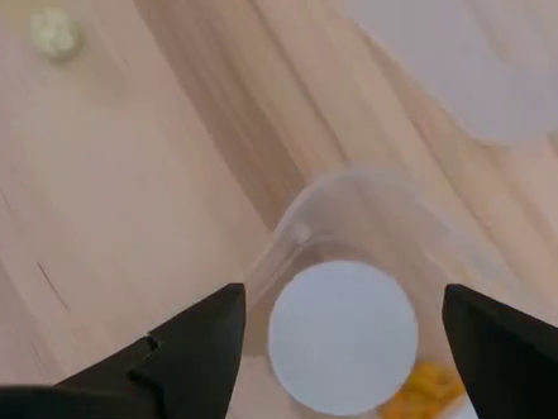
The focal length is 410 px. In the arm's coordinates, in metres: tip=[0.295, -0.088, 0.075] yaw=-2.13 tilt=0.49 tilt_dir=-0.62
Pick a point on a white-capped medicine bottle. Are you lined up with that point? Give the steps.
White-capped medicine bottle: pixel (342, 337)
Where the gripper would land: (347, 297)
Offset right in the image ≈ -0.001 m
Offset up in the image ≈ -0.011 m
Image right, in the arm's axes = (cos(yaw), sin(yaw)) = (cos(-2.13), sin(-2.13)) = (-0.531, -0.848)
Image up, in the arm's axes = (-sin(yaw), cos(yaw)) = (0.848, -0.531)
Move = offset right · image right + offset up · image up = -0.001 · (-0.531, -0.848) + (-0.011) · (0.848, -0.531) = (-0.009, 0.007) m
Target = tip + move = (0.295, -0.088) + (-0.009, 0.007) = (0.286, -0.081) m
Distance to move = √((-0.009)² + 0.007²) = 0.011 m
Lined up (within 0.02 m)? 0.011 < 0.02, so yes
